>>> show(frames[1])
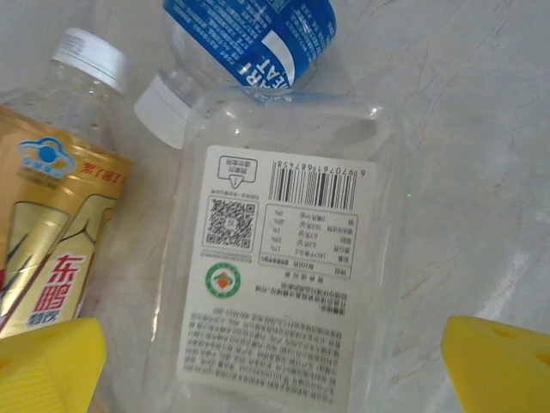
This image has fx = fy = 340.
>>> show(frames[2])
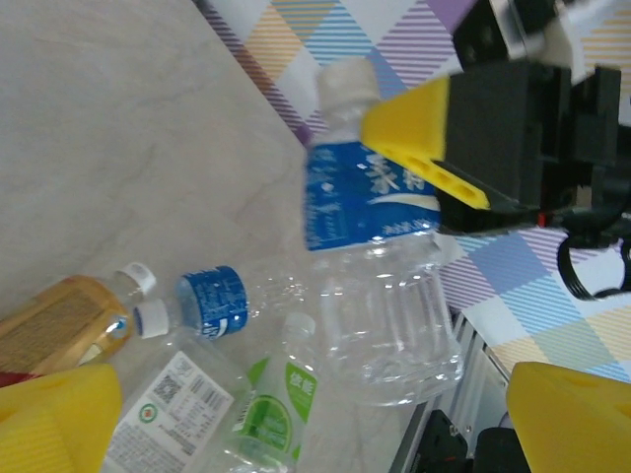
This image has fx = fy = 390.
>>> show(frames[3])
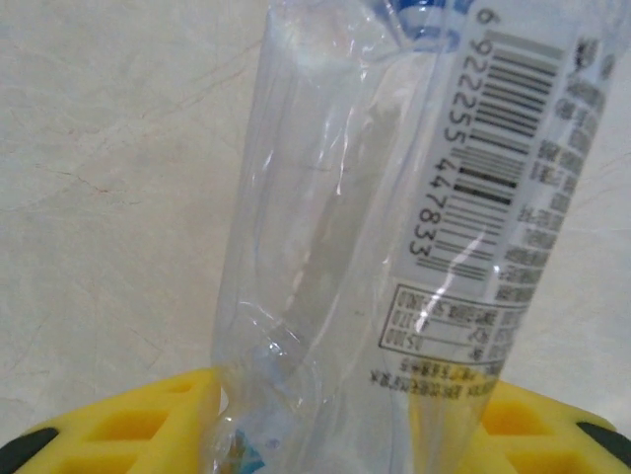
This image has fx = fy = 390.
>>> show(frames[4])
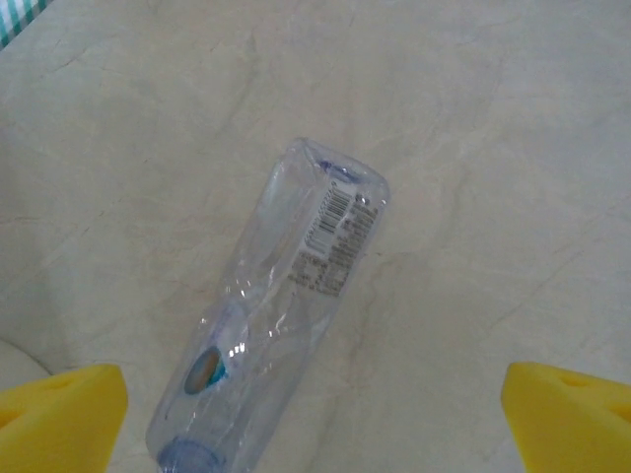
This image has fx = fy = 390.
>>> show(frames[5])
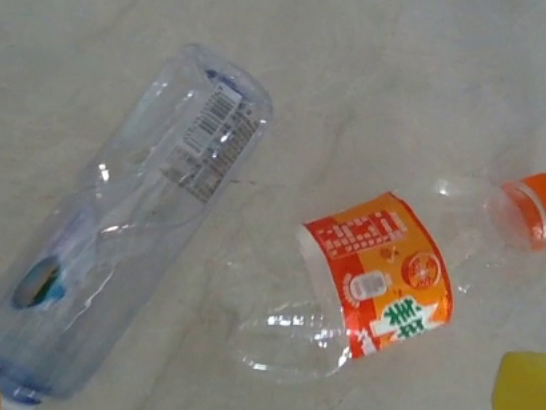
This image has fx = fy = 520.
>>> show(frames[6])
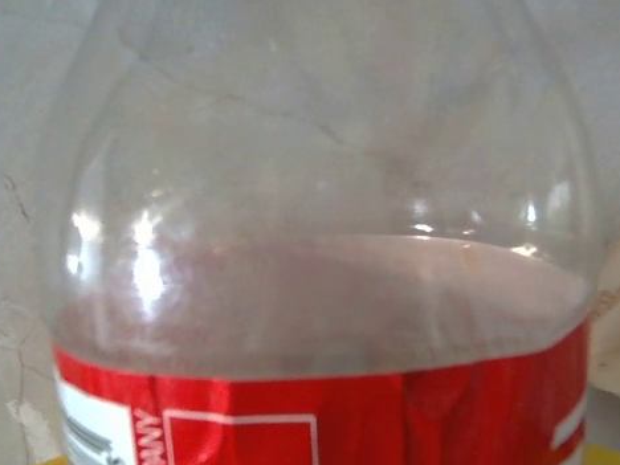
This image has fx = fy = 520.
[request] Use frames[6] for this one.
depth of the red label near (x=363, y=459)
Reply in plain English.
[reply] 1.7 in from the camera.
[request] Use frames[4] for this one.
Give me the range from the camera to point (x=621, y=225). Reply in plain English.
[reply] Close to 6.9 in.
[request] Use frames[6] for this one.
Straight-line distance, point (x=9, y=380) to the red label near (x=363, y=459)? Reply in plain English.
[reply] About 3.2 in, straight-line.
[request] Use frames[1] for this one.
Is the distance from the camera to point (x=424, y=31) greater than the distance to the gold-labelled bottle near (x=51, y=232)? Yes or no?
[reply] yes
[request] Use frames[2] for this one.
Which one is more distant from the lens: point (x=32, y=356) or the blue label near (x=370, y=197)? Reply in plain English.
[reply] Point (x=32, y=356), by depth.
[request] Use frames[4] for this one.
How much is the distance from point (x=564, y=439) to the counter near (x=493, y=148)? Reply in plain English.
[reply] Looks like 5.9 in.
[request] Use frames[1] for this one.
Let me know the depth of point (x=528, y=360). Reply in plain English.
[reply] It's roughly 2.6 in from the lens.
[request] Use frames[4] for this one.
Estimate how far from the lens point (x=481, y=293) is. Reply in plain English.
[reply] It's 7.4 in away.
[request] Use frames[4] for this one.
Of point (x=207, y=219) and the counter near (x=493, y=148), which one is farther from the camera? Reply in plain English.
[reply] Point (x=207, y=219) is the farther one.
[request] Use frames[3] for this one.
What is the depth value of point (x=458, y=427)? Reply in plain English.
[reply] Point (x=458, y=427) sits about 2.5 in away.
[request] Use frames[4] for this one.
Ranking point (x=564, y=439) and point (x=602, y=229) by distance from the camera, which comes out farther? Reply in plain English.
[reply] My answer is point (x=602, y=229).
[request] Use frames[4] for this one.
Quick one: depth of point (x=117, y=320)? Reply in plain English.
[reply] Maybe 9.1 in.
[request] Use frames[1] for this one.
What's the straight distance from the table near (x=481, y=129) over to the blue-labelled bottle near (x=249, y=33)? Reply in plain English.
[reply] Roughly 4.5 in.
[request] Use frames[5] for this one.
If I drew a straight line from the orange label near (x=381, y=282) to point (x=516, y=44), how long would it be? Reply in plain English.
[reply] It comes to 6.1 in.
